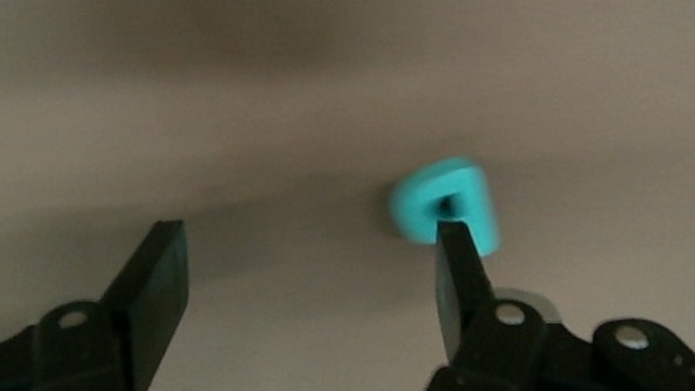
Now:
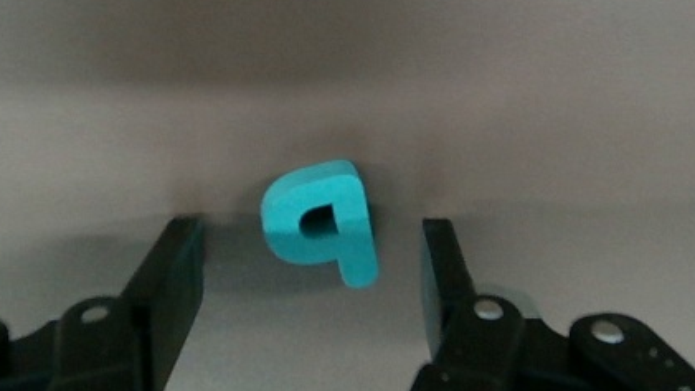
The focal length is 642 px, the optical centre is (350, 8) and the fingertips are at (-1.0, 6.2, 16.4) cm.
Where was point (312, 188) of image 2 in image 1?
[441, 181]
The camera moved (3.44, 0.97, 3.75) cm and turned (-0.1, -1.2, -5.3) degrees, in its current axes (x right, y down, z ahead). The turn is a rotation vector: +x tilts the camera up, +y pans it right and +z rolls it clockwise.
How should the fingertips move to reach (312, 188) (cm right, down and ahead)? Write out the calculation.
Match in image 1: (441, 181)
Lens distortion: small
Without the rotation = (441, 181) rotated by (0.1, 1.2, 5.3) degrees = (438, 189)
Shift in x = 438 - 312 = 126 px
Pixels from centre = 438 - 350 = 88 px
Depth = (focal length * move right - pixels from centre * move ahead) / shift = (642 * 3.44 - 88 * 3.75) / 126 = (2208.48 - 330) / 126 = 1878.48 / 126 = 14.9 cm
Right of the camera = (x - centre x) * depth / focal length = (312 - 350) * 14.9 / 642 = -0.9 cm
Down from the camera = (y - centre y) * depth / focal length = (188 - 8) * 14.9 / 642 = 4.2 cm
Offset = (right, down, depth) - fingertips = (-0.9, 4.2, 14.9) - (-1.0, 6.2, 16.4) = (0.1, -2.0, -1.5) cm
Between the fingers? no
